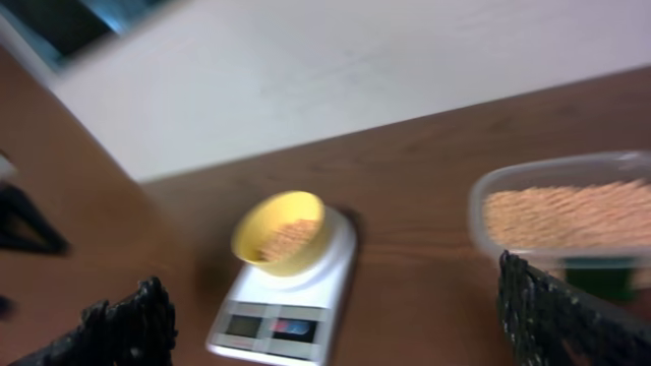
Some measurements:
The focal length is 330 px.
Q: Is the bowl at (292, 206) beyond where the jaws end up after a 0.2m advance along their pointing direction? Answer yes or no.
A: Yes.
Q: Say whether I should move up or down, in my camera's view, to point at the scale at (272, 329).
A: Down.
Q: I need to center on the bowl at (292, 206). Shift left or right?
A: Left.
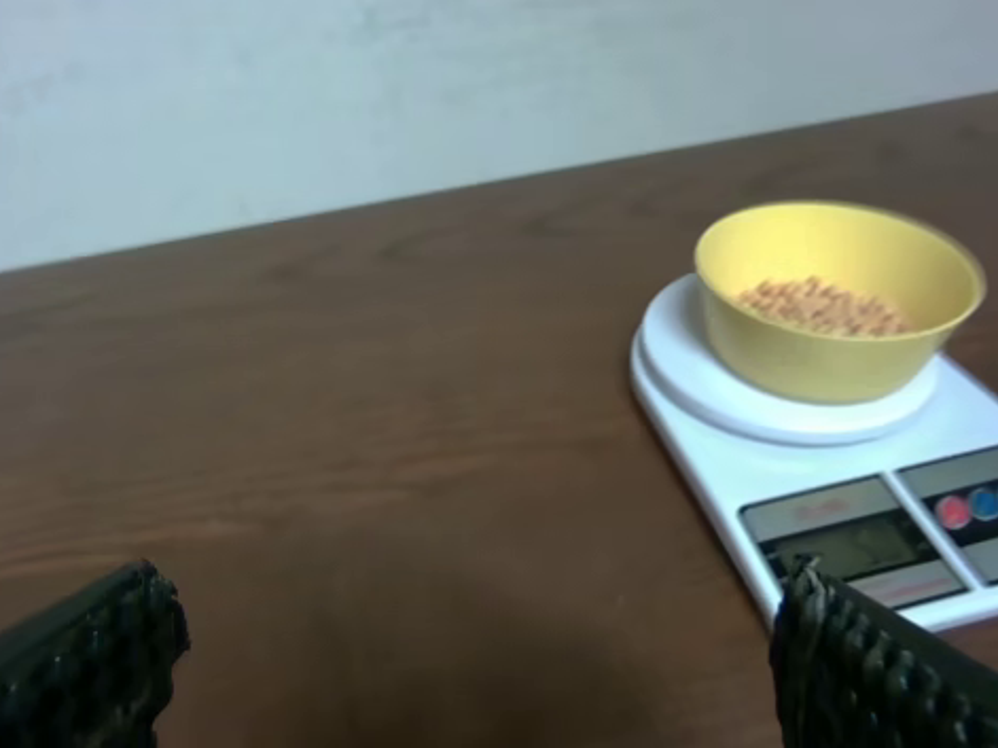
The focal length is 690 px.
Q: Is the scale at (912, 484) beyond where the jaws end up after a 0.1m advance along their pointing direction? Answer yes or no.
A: Yes.
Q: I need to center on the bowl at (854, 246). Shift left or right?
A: Right.
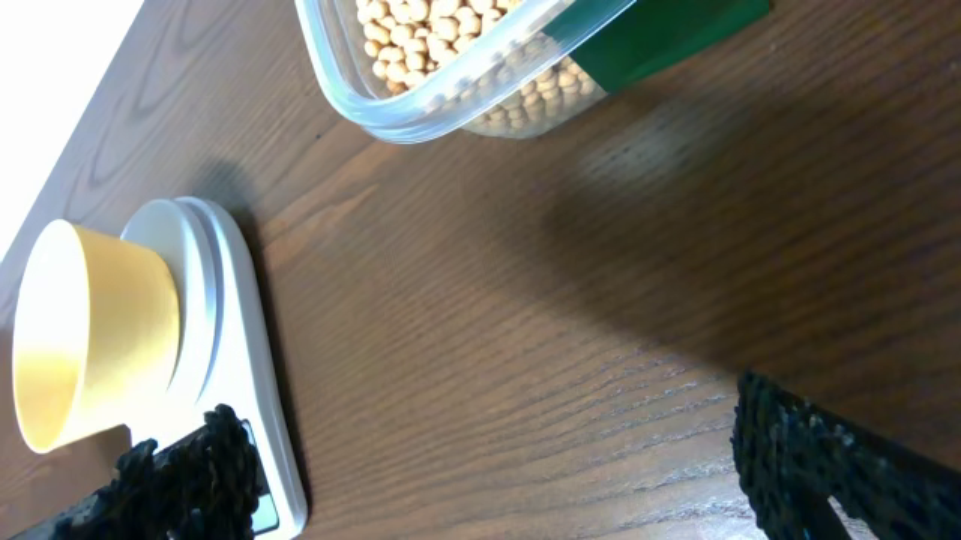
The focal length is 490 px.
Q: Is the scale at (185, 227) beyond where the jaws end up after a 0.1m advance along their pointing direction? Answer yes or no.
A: Yes.
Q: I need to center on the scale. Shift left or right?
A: Left.
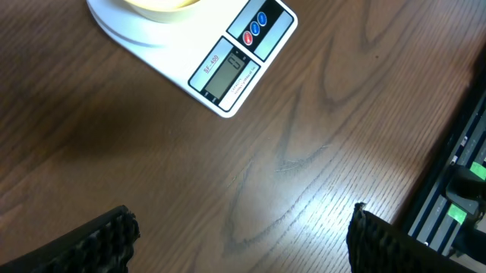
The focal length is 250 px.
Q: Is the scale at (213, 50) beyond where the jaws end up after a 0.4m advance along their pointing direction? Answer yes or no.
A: No.
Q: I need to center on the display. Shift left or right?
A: Left.
